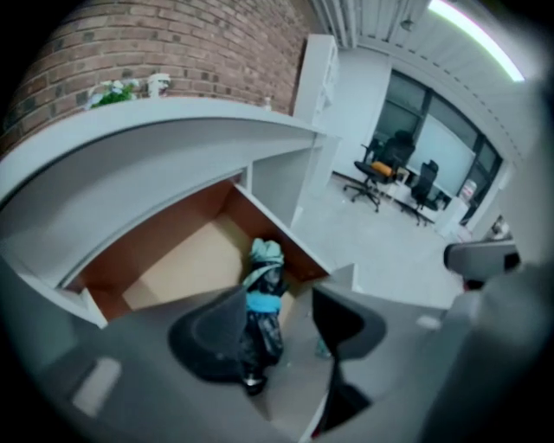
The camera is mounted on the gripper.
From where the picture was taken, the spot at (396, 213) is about 173.6 cm away.
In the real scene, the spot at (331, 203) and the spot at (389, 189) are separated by 156.9 cm, point to point.
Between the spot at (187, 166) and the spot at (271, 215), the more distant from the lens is the spot at (271, 215).
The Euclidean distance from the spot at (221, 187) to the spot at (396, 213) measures 260.9 cm.
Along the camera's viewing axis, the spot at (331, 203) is 147.1 cm out.
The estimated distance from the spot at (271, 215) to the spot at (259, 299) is 15.1 cm.
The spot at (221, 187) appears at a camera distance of 20.0 cm.
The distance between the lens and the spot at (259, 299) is 19.3 cm.
